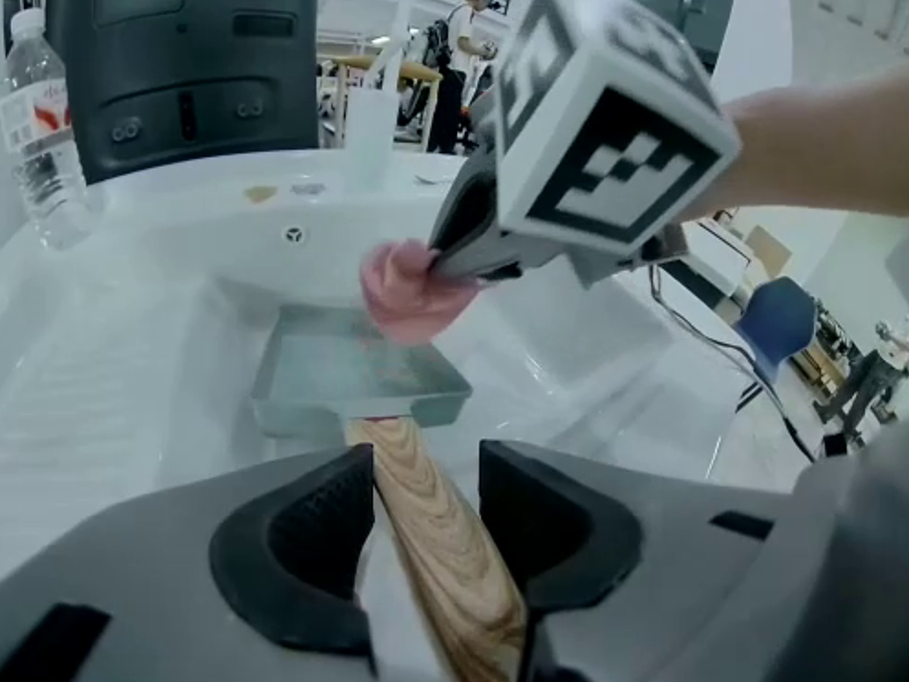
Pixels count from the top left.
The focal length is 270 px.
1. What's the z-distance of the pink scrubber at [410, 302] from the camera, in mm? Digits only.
198
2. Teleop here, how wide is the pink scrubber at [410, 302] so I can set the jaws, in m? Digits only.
0.078
